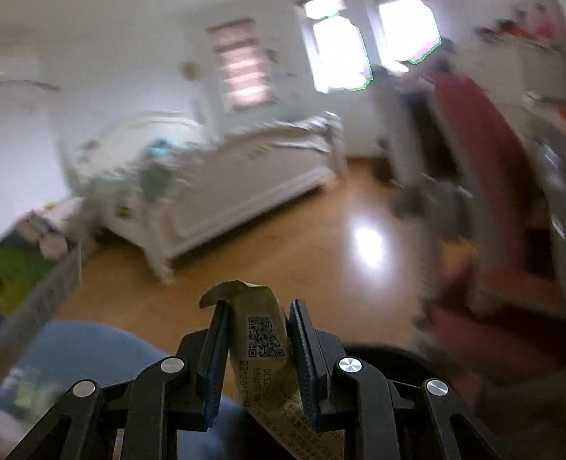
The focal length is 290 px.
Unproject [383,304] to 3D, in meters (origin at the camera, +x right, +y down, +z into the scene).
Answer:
(0.431, 0.308, 1.156)

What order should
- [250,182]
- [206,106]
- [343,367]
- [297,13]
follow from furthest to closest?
[206,106] → [297,13] → [250,182] → [343,367]

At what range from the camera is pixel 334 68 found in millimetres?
3340

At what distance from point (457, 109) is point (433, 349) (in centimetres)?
61.6

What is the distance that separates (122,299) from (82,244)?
49.80 inches

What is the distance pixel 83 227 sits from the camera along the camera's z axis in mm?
2415

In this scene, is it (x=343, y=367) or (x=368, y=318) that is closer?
(x=343, y=367)

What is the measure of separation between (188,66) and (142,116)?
3.535 feet

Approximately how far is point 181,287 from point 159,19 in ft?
12.70

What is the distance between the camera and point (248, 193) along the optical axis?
2038 mm

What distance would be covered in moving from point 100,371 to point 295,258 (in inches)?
56.48

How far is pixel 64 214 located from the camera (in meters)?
2.16

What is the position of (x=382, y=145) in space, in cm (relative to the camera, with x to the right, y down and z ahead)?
(99.5, -83.3, 269.1)

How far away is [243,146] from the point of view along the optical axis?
76.21 inches

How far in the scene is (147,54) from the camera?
3.14 meters

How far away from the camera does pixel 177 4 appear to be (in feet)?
9.45

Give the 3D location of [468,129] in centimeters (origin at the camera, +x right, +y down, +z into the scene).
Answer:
(27.2, -14.7, 34.3)

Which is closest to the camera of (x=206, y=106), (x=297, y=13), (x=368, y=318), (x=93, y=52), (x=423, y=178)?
(x=423, y=178)

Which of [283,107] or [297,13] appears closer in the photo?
[297,13]

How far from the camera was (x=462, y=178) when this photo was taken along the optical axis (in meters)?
0.37

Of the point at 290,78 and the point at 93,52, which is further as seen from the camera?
the point at 290,78

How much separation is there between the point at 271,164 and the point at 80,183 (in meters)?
2.38

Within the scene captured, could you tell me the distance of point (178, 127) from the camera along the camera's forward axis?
11.932 ft
